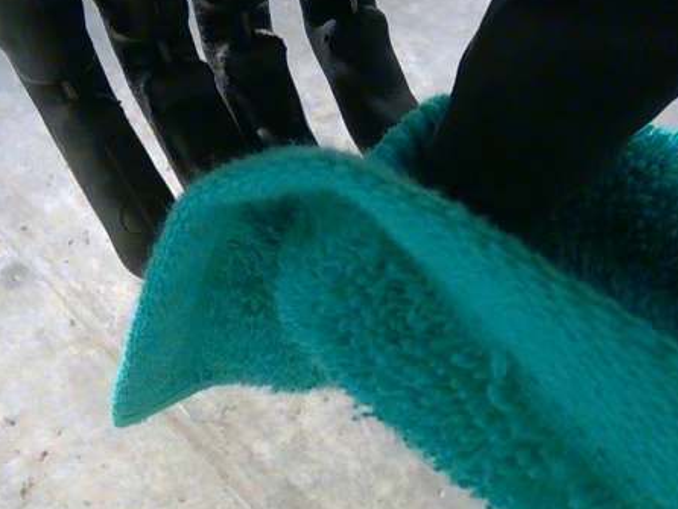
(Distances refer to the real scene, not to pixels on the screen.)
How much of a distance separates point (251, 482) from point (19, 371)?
32.5 cm

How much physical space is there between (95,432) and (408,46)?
93.2 centimetres

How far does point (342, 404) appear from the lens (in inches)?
28.57

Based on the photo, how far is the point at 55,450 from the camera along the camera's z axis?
0.662 m

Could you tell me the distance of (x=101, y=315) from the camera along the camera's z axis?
781mm

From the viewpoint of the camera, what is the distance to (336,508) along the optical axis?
651 mm

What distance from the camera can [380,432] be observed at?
0.708 m

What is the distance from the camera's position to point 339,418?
0.716 meters

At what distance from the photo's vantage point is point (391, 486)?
0.670 m

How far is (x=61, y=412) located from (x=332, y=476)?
1.079ft

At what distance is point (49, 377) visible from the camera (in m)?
0.718

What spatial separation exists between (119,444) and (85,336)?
160mm

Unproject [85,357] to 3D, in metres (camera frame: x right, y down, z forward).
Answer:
(-0.321, 0.131, 0.740)

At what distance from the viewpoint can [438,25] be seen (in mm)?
1274

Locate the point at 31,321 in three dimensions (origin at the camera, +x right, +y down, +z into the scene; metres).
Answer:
(-0.406, 0.088, 0.765)

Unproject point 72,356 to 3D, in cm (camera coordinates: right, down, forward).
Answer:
(-33.9, 13.0, 74.0)

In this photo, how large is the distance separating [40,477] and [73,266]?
300 mm

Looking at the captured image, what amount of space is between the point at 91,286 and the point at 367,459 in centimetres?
43.8
